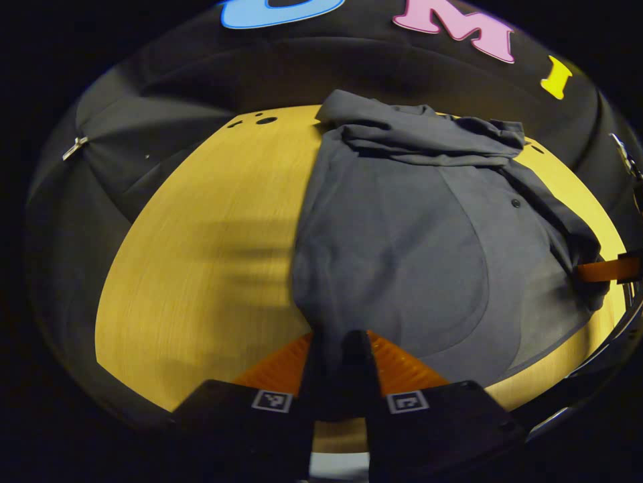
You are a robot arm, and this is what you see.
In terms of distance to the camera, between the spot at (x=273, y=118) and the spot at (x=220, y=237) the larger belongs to the spot at (x=273, y=118).
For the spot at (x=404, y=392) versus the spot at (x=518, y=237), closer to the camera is the spot at (x=404, y=392).
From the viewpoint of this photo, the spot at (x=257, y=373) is 8.3 cm away.
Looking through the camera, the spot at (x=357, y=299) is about 15.0 cm away.
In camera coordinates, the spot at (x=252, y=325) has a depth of 14.6 cm.
